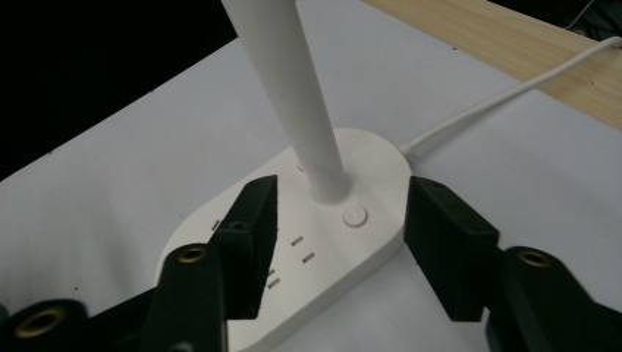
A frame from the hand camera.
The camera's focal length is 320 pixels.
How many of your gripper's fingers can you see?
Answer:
You can see two gripper fingers.
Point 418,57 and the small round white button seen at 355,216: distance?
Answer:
0.183 m
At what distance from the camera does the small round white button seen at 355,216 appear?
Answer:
0.189 m
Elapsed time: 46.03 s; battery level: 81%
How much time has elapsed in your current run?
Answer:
46.03 s
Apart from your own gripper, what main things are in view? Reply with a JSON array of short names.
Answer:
["white base with outlet slots", "white upright stem", "round white button", "white cable", "pale tabletop", "light wooden surface"]
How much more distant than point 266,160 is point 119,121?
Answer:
0.084 m
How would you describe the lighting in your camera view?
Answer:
Rather dim, with dark areas
